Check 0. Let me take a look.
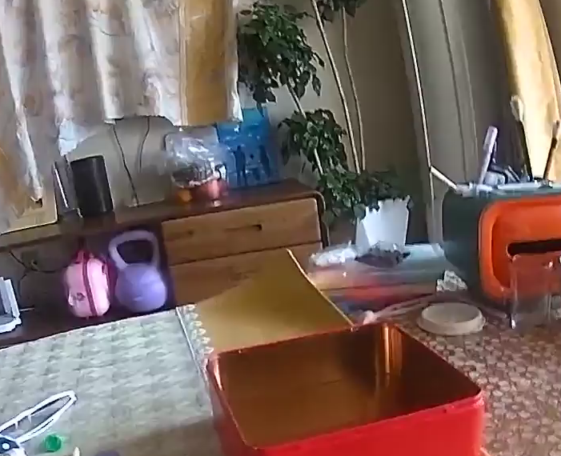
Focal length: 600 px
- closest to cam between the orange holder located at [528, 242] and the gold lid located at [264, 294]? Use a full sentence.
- In the depth comparison of the orange holder located at [528, 242] and the gold lid located at [264, 294], the closer one is the orange holder.
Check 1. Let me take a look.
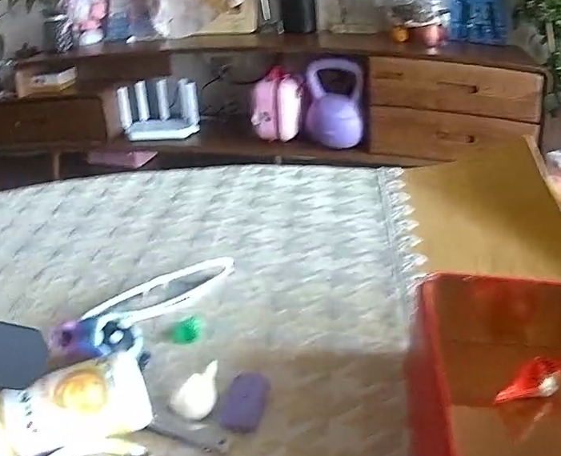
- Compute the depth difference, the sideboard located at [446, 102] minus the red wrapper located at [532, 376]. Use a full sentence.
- Along the optical axis, the sideboard located at [446, 102] lies beyond the red wrapper located at [532, 376] by 1.32 meters.
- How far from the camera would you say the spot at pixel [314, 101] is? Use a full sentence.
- Seen from the camera, the spot at pixel [314, 101] lies at a depth of 1.80 meters.
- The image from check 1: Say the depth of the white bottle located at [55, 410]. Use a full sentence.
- The camera is separated from the white bottle located at [55, 410] by 0.29 meters.
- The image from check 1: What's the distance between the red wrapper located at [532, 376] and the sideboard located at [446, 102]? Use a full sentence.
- The real-world distance between the red wrapper located at [532, 376] and the sideboard located at [446, 102] is approximately 1.43 meters.
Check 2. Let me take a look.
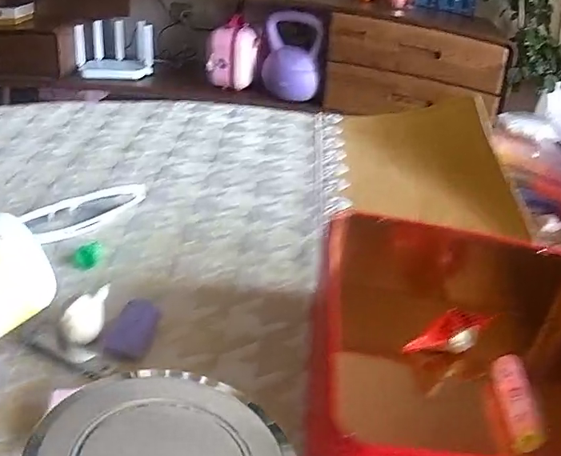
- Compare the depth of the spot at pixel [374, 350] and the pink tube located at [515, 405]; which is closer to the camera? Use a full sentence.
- Depth-wise, of the spot at pixel [374, 350] and the pink tube located at [515, 405], the nearer is the pink tube located at [515, 405].
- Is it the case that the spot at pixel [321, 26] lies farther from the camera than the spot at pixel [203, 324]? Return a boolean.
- true
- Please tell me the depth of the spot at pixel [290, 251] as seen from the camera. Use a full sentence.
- The z-distance from the camera to the spot at pixel [290, 251] is 0.44 meters.
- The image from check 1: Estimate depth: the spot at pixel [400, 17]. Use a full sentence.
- The distance from the camera to the spot at pixel [400, 17] is 1.72 meters.
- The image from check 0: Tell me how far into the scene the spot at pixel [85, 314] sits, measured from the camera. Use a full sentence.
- The camera is separated from the spot at pixel [85, 314] by 1.91 meters.
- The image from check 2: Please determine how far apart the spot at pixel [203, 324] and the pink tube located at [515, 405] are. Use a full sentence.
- Measured in 3D, the distance from the spot at pixel [203, 324] to the pink tube located at [515, 405] is 0.19 meters.
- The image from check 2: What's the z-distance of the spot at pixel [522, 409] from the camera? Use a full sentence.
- The spot at pixel [522, 409] has a depth from the camera of 0.29 meters.
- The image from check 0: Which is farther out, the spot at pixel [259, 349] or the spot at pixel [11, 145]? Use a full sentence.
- Of the spot at pixel [259, 349] and the spot at pixel [11, 145], the camera is farther from the spot at pixel [11, 145].
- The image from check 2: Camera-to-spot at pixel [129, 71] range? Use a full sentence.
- Along the camera's viewing axis, the spot at pixel [129, 71] is 1.89 meters out.
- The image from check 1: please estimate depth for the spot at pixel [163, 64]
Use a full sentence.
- Looking through the camera, the spot at pixel [163, 64] is about 1.96 meters away.
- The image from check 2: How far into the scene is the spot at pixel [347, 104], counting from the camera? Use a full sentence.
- Along the camera's viewing axis, the spot at pixel [347, 104] is 1.73 meters out.
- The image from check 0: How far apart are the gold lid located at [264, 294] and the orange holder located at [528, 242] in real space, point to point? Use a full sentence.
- The real-world distance between the gold lid located at [264, 294] and the orange holder located at [528, 242] is approximately 0.37 meters.
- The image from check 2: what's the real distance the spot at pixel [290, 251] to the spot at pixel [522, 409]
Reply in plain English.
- Straight-line distance, the spot at pixel [290, 251] to the spot at pixel [522, 409]: 0.20 meters.
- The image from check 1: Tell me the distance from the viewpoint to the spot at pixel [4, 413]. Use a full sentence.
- The camera is separated from the spot at pixel [4, 413] by 0.28 meters.
